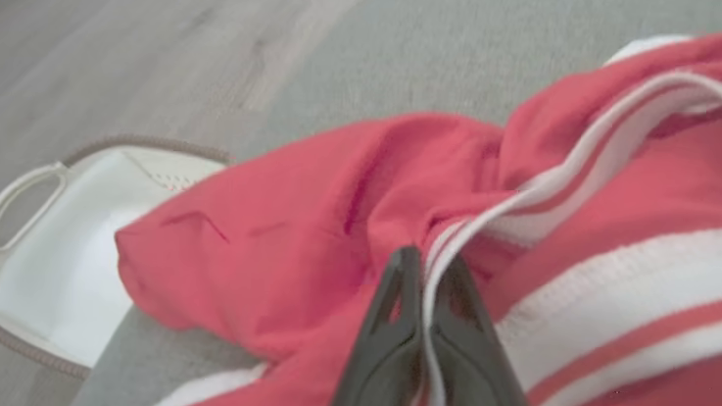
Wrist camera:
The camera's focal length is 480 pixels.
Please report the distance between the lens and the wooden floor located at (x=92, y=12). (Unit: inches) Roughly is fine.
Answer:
It's 42 in away.
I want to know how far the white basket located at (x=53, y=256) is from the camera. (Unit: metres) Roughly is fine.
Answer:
Around 0.54 m.
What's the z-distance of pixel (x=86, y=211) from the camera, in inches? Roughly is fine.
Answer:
Maybe 22 in.
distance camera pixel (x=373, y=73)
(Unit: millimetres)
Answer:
227 mm.
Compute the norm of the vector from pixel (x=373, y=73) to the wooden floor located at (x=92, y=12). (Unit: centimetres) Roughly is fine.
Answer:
The distance is about 106 cm.
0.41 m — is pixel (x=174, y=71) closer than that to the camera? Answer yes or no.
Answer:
no
